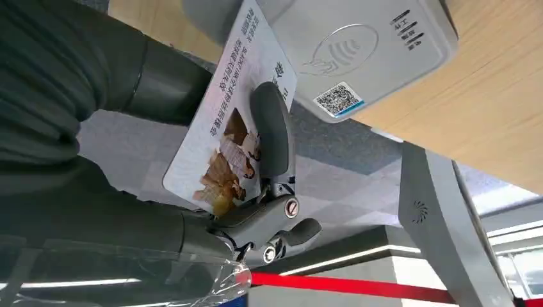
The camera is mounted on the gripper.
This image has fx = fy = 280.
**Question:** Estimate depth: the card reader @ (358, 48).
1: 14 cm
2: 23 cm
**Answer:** 1

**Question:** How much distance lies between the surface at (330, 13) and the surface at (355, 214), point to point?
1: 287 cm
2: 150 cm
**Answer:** 1

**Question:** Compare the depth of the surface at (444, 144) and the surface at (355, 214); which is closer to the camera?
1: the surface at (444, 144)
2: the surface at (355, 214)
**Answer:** 1

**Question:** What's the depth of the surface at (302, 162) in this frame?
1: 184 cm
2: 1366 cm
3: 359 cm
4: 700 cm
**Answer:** 1

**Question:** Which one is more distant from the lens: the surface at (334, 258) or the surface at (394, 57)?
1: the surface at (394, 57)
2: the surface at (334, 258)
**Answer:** 2

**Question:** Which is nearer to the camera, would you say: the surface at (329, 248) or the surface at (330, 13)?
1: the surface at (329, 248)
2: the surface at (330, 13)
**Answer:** 2

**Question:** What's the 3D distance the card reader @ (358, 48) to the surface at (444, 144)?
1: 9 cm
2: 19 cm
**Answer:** 2

